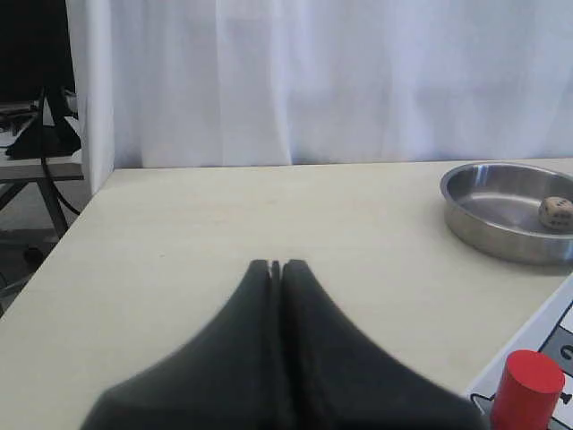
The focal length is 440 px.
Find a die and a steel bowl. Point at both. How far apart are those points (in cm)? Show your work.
Die: at (556, 210), depth ≈ 50.8 cm
Steel bowl: at (494, 199), depth ≈ 57.9 cm
Difference across the image ≈ 3.8 cm
Depth difference = 57.9 - 50.8 = 7.1 cm
Straight-line distance = √(difference across the image² + depth difference²) = √(3.8² + 7.1²) = 8.1 cm
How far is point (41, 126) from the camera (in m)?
0.840
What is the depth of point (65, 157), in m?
0.751
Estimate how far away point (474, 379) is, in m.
0.334
